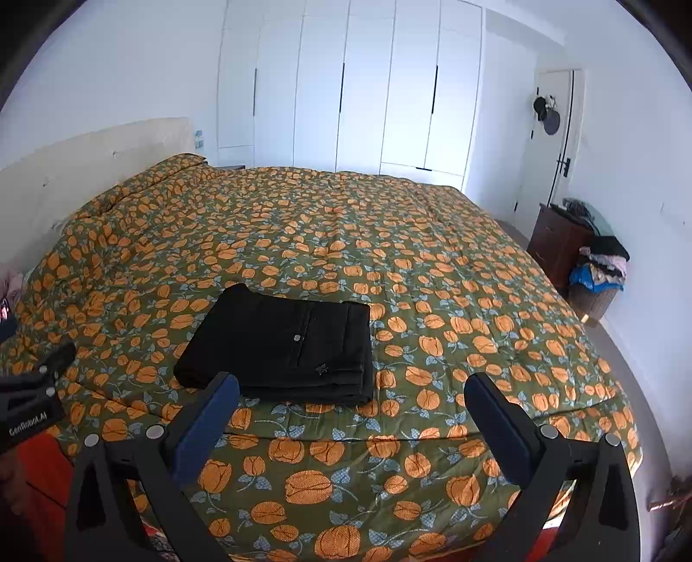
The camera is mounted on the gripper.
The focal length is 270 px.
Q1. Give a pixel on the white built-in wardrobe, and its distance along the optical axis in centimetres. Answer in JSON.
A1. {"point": [346, 95], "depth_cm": 176.1}

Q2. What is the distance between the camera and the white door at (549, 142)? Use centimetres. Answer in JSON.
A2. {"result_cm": 184.9}

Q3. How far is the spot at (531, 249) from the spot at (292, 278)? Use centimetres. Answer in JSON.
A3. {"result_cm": 215.6}

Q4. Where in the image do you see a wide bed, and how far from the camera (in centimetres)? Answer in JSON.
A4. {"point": [497, 268], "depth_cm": 71.7}

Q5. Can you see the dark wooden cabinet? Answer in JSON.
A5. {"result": true}

